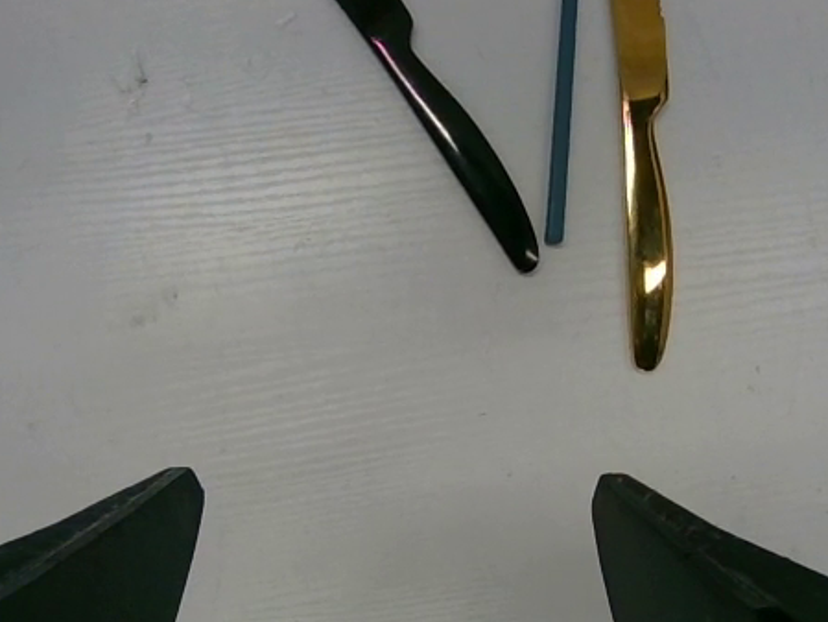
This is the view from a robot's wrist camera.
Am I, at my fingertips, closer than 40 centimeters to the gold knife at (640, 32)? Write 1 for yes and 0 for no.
1
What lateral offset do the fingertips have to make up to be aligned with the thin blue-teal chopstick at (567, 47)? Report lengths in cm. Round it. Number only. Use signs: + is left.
-6
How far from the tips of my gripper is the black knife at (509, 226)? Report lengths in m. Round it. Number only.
0.15
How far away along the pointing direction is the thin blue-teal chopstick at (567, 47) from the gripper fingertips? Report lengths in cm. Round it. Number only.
19
